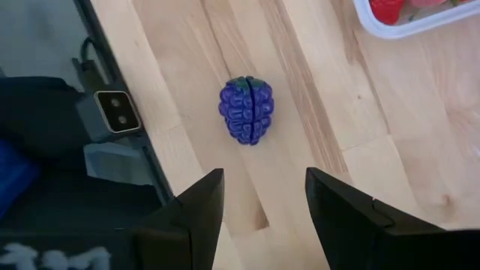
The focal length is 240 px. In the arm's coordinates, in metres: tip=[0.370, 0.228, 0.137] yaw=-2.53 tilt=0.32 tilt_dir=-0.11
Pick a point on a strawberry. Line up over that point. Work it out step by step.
Strawberry: pixel (387, 11)
Spot straight below the gripper: (285, 134)
Offset right in the image ~ 0.077 m
Offset up in the image ~ 0.103 m
Image right, in the arm's axes = (cos(yaw), sin(yaw)) = (cos(-2.53), sin(-2.53)) = (-0.819, -0.574)
Image up, in the arm's axes = (-sin(yaw), cos(yaw)) = (0.574, -0.819)
Move = offset right * image right + offset up * image up = 0.077 * (-0.819, -0.574) + 0.103 * (0.574, -0.819) = (-0.004, -0.129) m
Goal = tip + move = (0.370, 0.228) + (-0.004, -0.129) = (0.366, 0.099) m
Length of the move = sqrt((-0.004)**2 + (-0.129)**2) = 0.129 m
Already lined up (within 0.02 m)? 0.129 >= 0.02, so no
